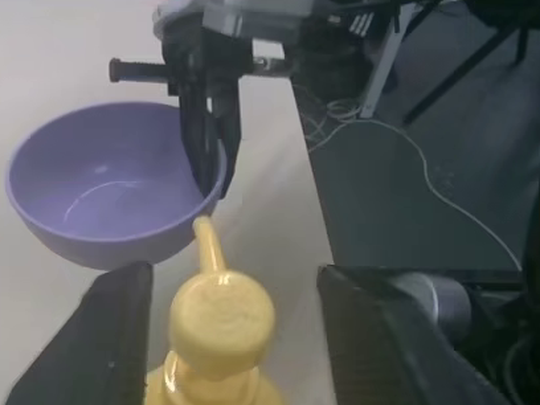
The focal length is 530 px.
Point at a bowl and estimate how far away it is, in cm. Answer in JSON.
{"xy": [101, 185], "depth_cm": 36.0}
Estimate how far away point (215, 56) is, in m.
0.294
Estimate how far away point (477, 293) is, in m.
0.507
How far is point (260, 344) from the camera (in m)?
0.120
